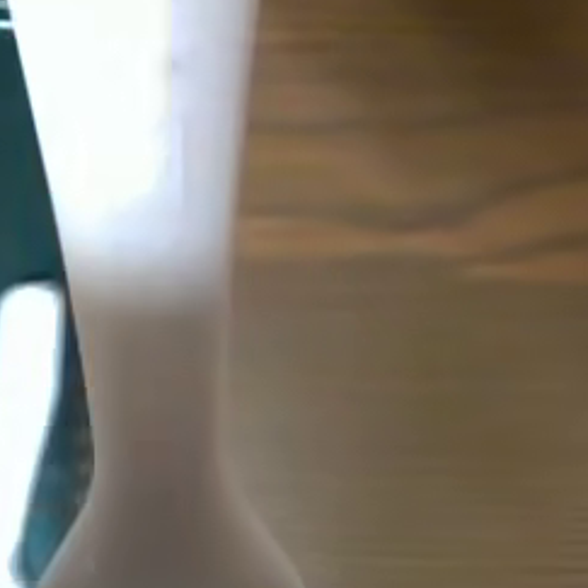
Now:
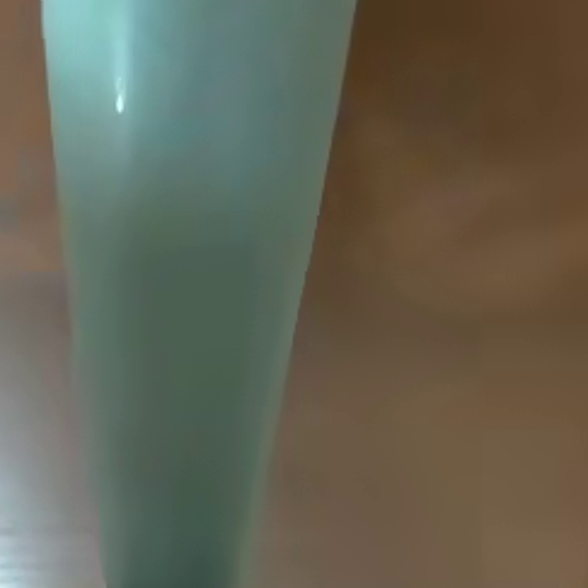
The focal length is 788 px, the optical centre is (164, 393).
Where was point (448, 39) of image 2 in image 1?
out of view
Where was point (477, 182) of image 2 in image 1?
out of view
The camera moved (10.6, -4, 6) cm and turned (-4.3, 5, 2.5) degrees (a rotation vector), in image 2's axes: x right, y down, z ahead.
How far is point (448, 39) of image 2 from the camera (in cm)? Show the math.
Same point in image 1: out of view, so can't triangulate
Estimated depth ≈ 21.9 cm
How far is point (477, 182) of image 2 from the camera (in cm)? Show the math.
Same point in image 1: out of view, so can't triangulate
Estimated depth ≈ 22.8 cm
